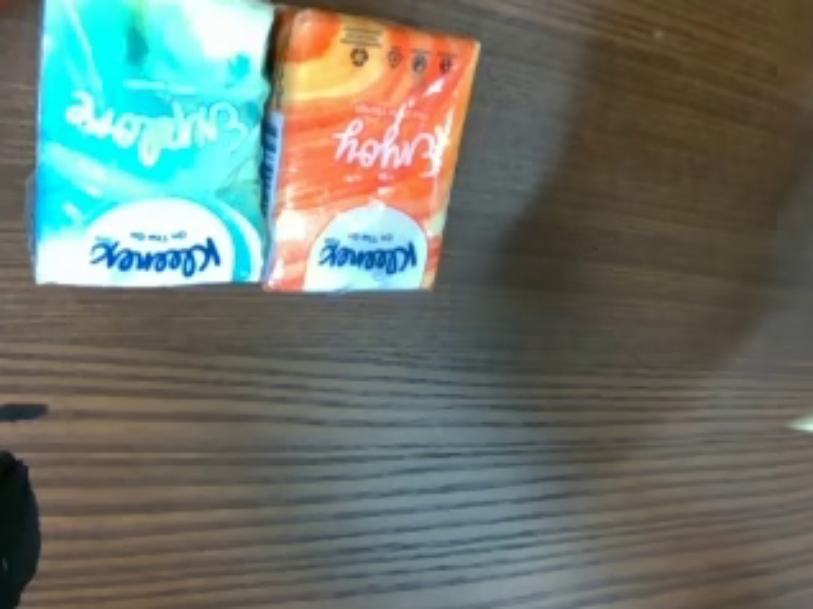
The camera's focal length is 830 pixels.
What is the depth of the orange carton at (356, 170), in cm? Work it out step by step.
Actual span ≈ 7.2 cm
Edge pixels: (337, 290), (381, 25)
Span in the image = sqrt((381 - 337)^2 + (290 - 25)^2) = 269 px
Distance from the camera = focal length * actual span / span in the image = 830 * 7.2 / 269 = 22.2 cm
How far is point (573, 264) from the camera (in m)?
0.307
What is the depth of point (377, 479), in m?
0.293
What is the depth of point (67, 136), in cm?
17.3
